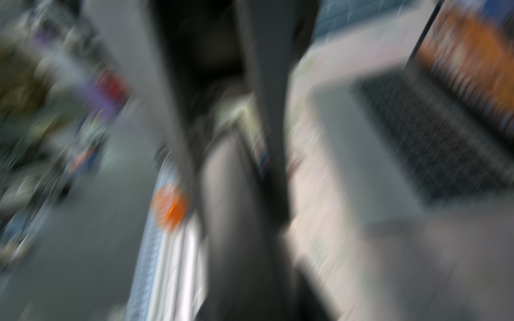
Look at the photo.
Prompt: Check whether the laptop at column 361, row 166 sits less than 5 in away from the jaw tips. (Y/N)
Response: N.

